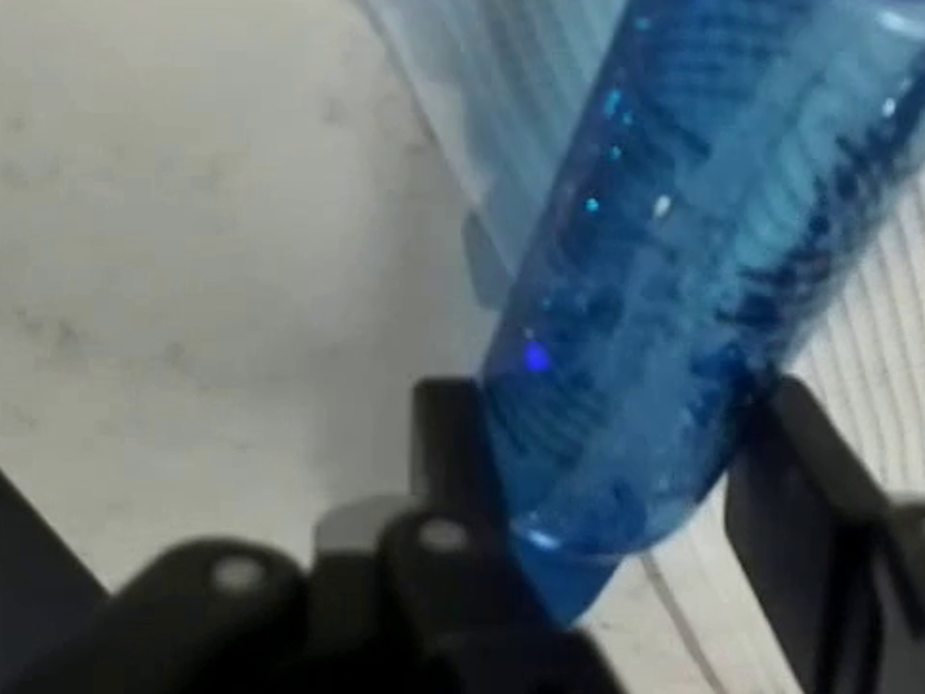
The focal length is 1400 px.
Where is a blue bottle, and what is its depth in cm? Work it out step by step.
Position in the image: (740, 159)
Edge pixels: (578, 130), (830, 293)
Apparent span = sqrt((830 - 578)^2 + (293 - 130)^2) = 300 px
Physical span: about 3.0 cm
Depth = focal length * physical span / apparent span = 1400 * 3.0 / 300 = 14.0 cm
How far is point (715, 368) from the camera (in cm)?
14.6
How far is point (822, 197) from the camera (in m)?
0.131
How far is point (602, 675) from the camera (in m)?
0.099
